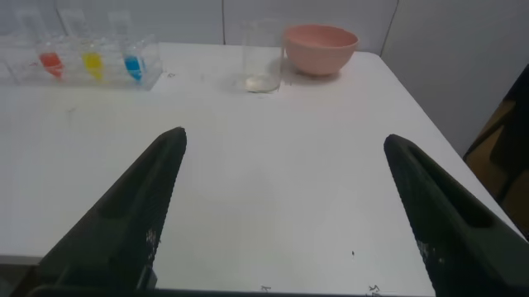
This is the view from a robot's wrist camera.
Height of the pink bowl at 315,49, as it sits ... 7.4 cm.
